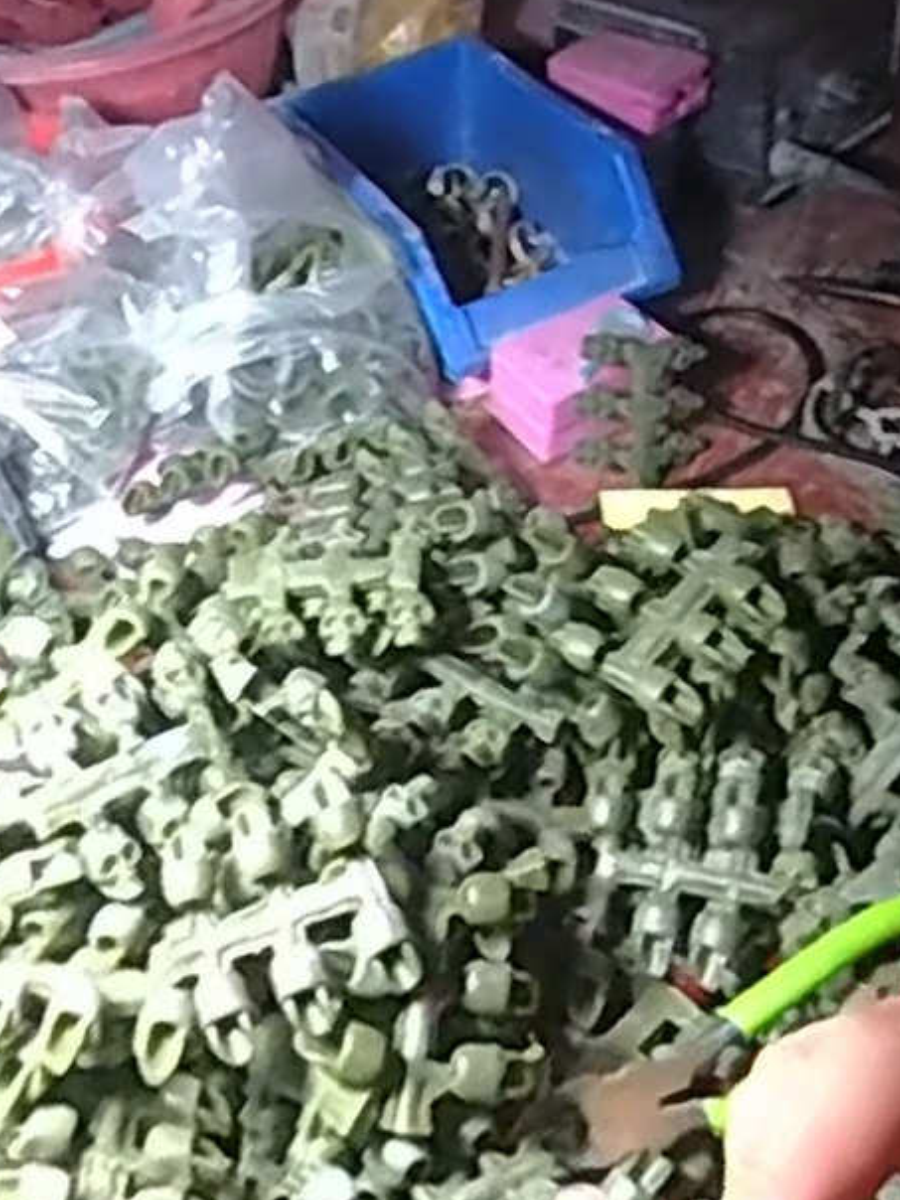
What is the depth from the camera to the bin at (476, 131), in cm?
64.8
